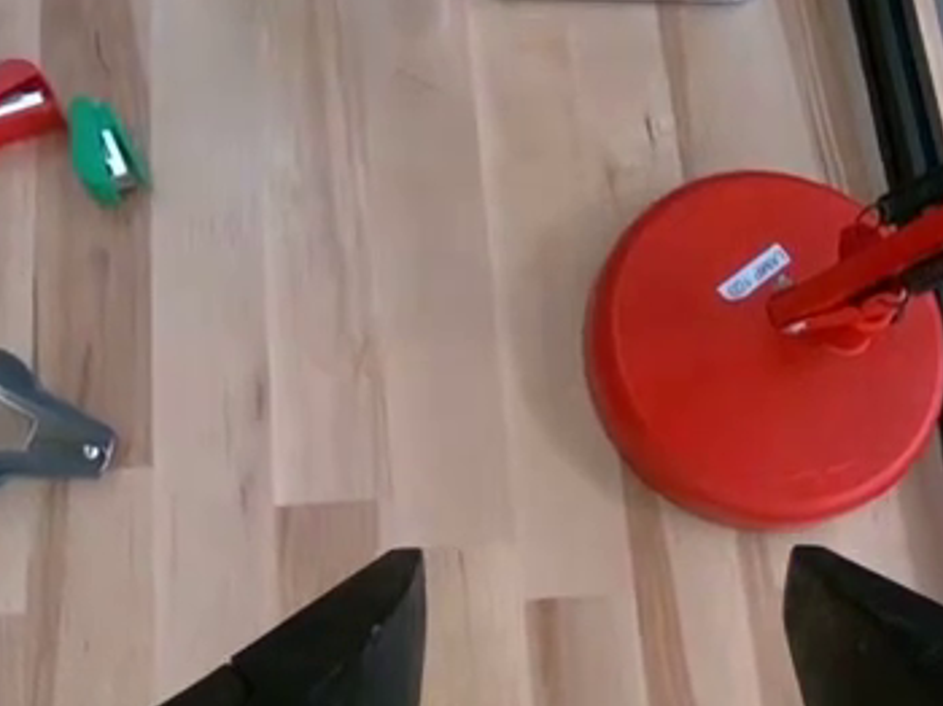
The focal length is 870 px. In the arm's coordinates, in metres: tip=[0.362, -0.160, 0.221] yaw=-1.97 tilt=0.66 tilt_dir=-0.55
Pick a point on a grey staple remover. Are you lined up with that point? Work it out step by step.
Grey staple remover: at (66, 443)
Going straight down, the gripper lands at: (492, 651)
Error right in the image ≈ -0.155 m
Error up in the image ≈ 0.070 m
Image right, in the arm's axes = (cos(yaw), sin(yaw)) = (cos(-1.97), sin(-1.97)) = (-0.389, -0.921)
Image up, in the arm's axes = (-sin(yaw), cos(yaw)) = (0.921, -0.389)
Move = error right × image right + error up × image up = -0.155 × (-0.389, -0.921) + 0.070 × (0.921, -0.389) = (0.125, 0.116) m
Target = tip + move = (0.362, -0.160) + (0.125, 0.116) = (0.487, -0.044) m
Distance to move = √(0.125² + 0.116²) = 0.171 m
Lined up (within 0.02 m)? 0.171 ≥ 0.02, so no
